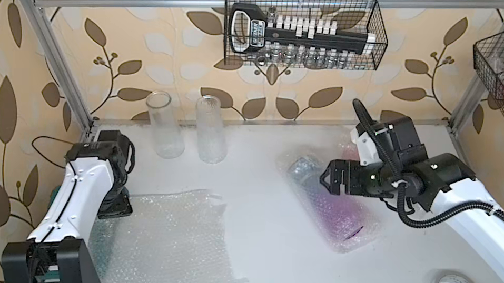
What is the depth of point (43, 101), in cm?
105.0
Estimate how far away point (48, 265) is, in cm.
49.5
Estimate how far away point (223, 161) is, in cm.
114.4
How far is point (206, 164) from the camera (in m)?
1.13
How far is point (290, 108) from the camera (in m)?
1.23
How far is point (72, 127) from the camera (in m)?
1.19
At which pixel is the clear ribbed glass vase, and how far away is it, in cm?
(213, 147), 114.9 cm
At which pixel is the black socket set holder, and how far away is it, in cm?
(250, 27), 85.4 cm
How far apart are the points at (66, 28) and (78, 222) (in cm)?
72.0
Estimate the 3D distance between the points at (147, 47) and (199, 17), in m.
0.18
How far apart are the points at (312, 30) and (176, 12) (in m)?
0.37
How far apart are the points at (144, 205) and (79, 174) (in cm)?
41.6
